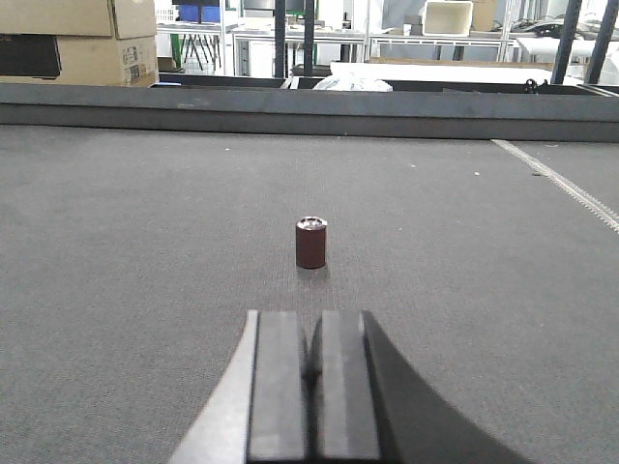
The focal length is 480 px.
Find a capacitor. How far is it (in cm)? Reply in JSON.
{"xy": [311, 242], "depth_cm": 43.5}
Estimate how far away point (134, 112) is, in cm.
87.5
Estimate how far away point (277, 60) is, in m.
1.785
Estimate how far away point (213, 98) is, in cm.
86.1
